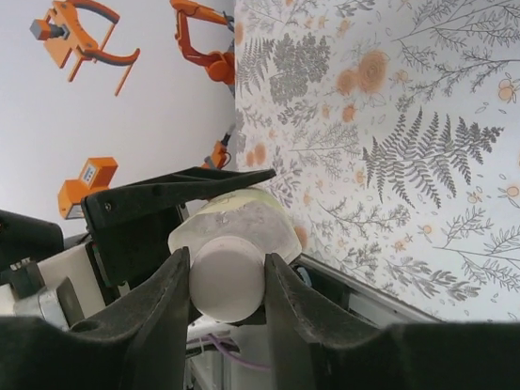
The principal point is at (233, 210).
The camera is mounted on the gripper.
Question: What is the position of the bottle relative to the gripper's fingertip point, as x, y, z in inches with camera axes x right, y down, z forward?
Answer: (0.3, -0.5, 1.0)

